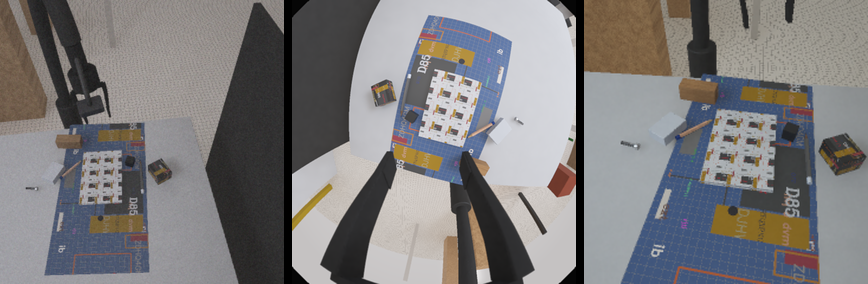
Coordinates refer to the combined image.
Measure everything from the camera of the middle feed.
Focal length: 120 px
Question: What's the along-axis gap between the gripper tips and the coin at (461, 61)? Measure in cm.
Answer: 28.0 cm along the approach axis.

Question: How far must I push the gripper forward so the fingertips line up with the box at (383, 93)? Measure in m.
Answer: About 0.242 m along the axis.

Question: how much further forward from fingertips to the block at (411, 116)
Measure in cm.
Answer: I'd say 23.3 cm.

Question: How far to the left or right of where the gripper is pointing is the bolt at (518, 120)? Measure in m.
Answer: 0.291 m to the right.

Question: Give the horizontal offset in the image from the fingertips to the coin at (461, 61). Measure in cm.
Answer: 9.3 cm to the right.

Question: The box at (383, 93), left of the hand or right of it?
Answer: I'm going with left.

